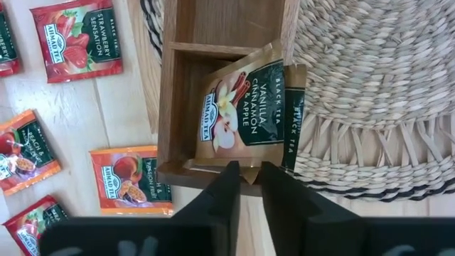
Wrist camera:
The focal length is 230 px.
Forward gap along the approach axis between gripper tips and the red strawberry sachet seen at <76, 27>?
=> Roughly 0.121 m
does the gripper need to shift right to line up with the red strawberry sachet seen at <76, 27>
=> No
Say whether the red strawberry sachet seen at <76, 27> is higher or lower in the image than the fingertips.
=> Higher
